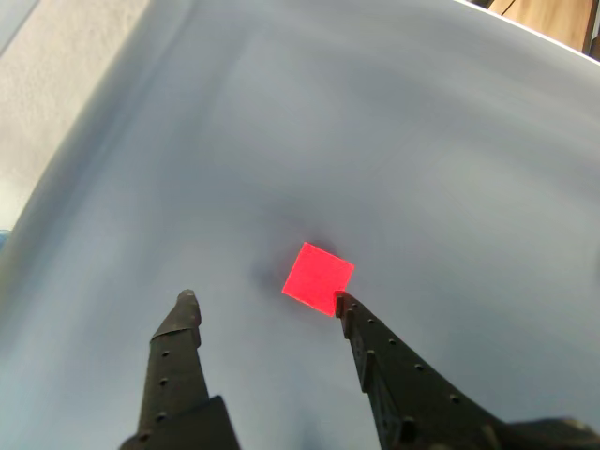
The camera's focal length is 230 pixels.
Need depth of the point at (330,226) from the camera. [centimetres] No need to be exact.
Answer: It's 17 cm away.
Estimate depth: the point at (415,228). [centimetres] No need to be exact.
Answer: It's roughly 17 cm from the lens.
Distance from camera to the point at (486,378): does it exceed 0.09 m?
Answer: yes
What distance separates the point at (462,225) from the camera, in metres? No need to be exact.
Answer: I'd estimate 0.17 m.
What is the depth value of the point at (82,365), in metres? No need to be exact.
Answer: The depth is 0.15 m.
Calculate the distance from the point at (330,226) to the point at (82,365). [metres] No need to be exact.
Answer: approx 0.19 m
